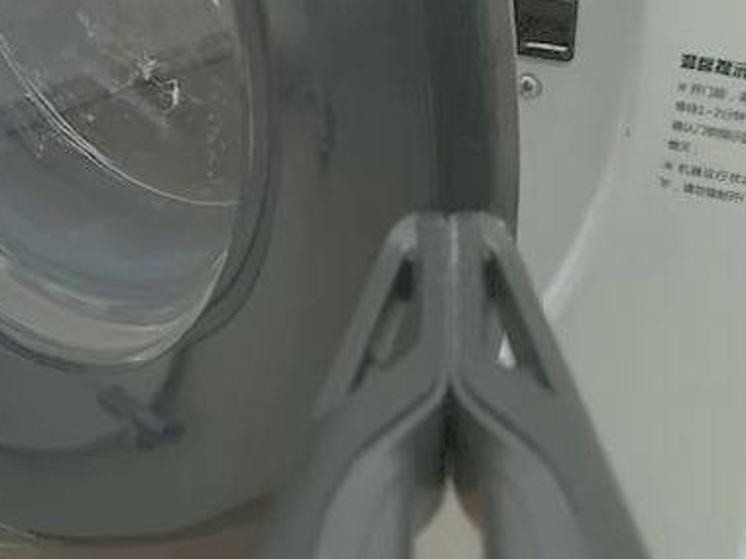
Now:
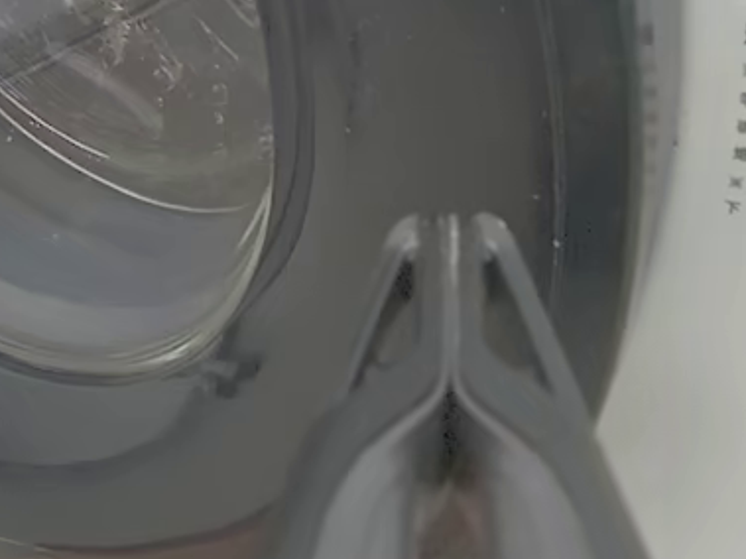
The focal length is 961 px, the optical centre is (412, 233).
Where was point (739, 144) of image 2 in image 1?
[671, 138]
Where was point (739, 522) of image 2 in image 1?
[646, 449]
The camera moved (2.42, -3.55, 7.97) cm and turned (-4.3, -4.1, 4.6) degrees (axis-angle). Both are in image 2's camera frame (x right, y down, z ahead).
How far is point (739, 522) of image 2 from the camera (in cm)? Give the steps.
In image 1: (646, 449)
Lens distortion: small
Without the rotation = (646, 449) rotated by (4.3, 4.1, -4.6) degrees = (731, 356)
Disparity in y = 356 − 522 = -166 px
Pixels from centre = 356 − 233 = 123 px
Depth = (focal length × move down − pixels from centre × move ahead) / disparity = (961 × (-3.55) − 123 × 7.97) / (-166) = (-3411.55 − 980.31) / (-166) = -4391.86 / (-166) = 26.5 cm
